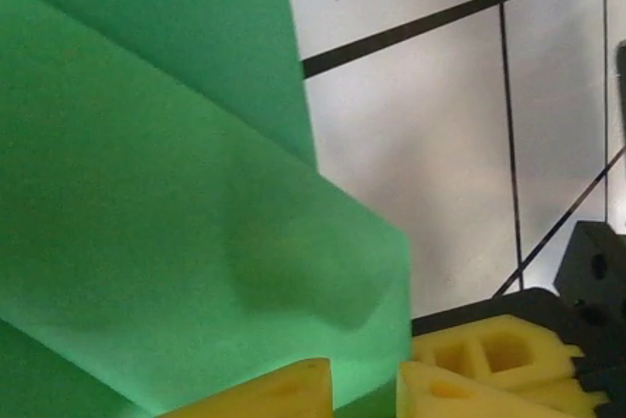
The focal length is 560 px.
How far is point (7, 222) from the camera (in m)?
0.073
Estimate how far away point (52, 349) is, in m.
0.080
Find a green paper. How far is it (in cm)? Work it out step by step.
Location: (123, 222)
Edges: (34, 338), (191, 91)
Size in the image = √((191 − 34)² + (338 − 91)²) = 293 px
Real size ≈ 4.1 cm
Distance from the camera = focal length × real size / size in the image = 560 × 4.1 / 293 = 7.8 cm
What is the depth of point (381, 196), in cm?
14.1
